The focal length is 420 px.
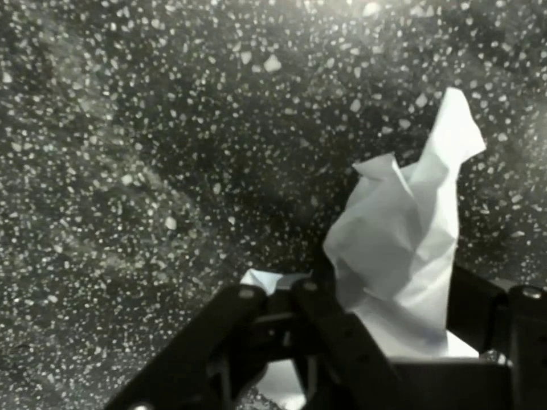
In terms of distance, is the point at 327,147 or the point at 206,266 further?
the point at 206,266

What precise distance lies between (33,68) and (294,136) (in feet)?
0.33

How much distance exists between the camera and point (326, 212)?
6.45 inches

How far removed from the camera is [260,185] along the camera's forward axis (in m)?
0.16

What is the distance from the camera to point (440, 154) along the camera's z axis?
5.13 inches

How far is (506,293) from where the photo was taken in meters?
0.12

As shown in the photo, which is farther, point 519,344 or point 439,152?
point 439,152

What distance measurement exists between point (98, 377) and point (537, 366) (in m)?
0.20

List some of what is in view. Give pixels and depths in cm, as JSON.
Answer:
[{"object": "crumpled white tissue", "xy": [404, 228], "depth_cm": 13.2}]

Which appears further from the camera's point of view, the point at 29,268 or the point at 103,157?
the point at 29,268

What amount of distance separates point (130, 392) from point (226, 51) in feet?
0.37

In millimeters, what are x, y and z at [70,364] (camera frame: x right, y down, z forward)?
(-100, 79, 212)

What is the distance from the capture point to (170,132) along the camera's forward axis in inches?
6.41

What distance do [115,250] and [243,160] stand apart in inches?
2.81

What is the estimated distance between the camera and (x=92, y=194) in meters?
0.18

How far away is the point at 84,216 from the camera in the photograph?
182 mm

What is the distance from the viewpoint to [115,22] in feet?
0.50

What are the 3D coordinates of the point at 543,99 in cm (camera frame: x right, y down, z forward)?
(9.2, -3.6, 13.7)
